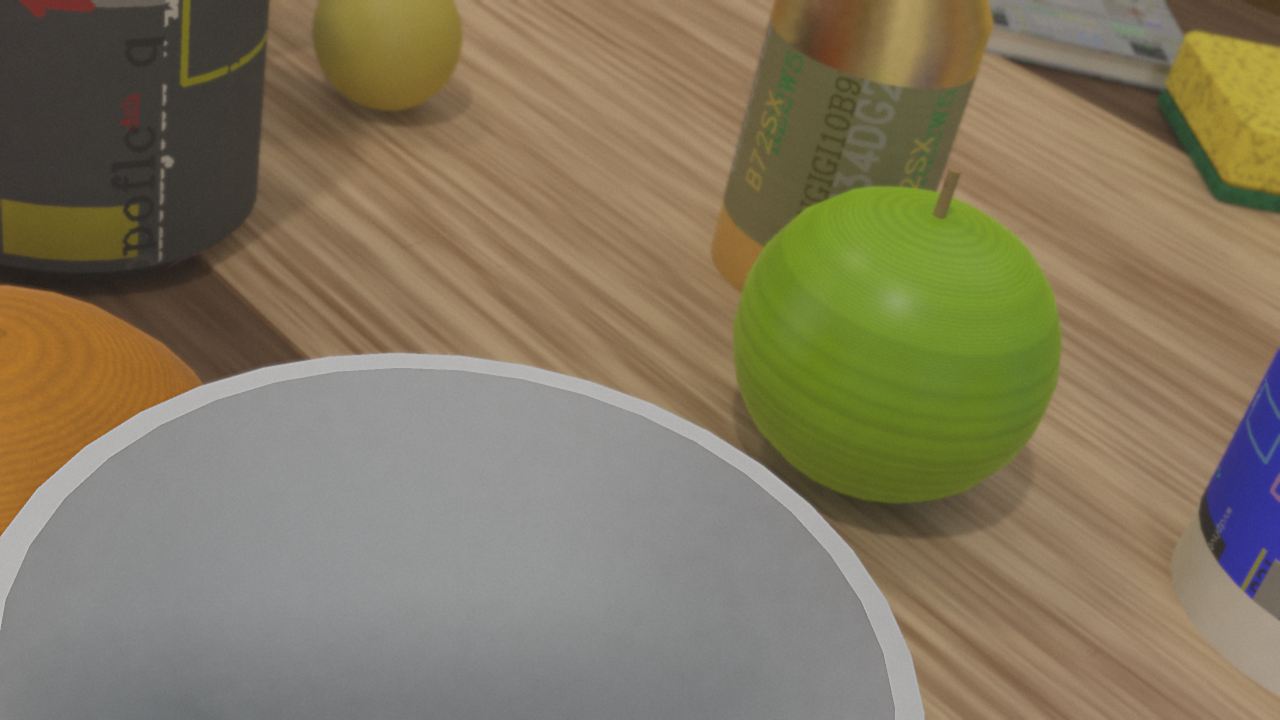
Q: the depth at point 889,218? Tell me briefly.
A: About 299 millimeters from the camera.
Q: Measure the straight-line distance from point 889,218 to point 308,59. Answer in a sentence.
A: I get 209 millimeters.
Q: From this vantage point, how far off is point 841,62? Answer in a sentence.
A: Its depth is about 343 millimeters.
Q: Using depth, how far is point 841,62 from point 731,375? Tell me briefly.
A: Just about 74 millimeters.
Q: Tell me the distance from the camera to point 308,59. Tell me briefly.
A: Maybe 442 millimeters.
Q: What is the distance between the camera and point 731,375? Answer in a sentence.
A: Its depth is about 353 millimeters.
